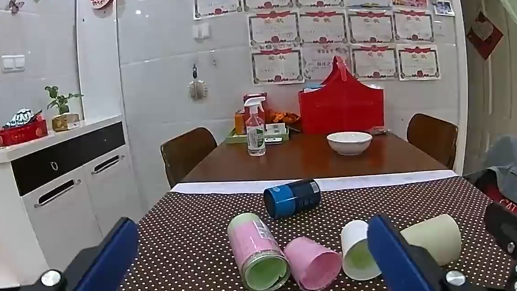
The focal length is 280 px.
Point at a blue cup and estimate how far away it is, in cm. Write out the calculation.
Pixel: (291, 198)
Edge pixels: (289, 183), (297, 213)
Size in pixels = sqrt((297 - 289)**2 + (213 - 183)**2) = 31 px
Actual size ~ 6.6 cm
Distance from the camera = focal length * actual size / size in pixels = 280 * 6.6 / 31 = 59.6 cm
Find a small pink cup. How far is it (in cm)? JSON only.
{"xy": [314, 263], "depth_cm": 35.2}
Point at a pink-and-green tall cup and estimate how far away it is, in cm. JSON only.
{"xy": [257, 254], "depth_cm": 35.3}
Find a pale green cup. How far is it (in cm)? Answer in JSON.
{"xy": [433, 238], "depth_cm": 31.8}
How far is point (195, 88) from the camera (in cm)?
156.7
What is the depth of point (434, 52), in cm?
132.6
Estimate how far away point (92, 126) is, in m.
1.346
